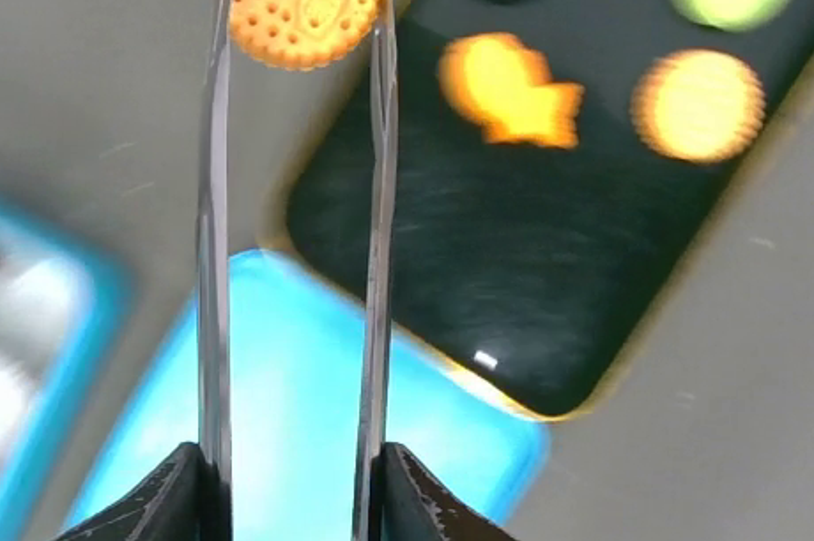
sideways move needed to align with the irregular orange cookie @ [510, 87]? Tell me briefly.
Estimate: 3.8 inches to the right.
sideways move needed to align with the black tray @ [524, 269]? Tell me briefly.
Estimate: 4.3 inches to the right.
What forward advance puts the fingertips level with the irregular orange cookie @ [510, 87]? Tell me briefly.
Close to 8.8 inches.
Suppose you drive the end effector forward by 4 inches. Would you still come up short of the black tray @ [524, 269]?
yes
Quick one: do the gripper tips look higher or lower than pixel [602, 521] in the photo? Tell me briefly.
The gripper tips are higher in the photo.
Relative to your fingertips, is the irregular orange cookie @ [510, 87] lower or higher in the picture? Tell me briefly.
In the picture, the irregular orange cookie @ [510, 87] appears higher than the fingertips.
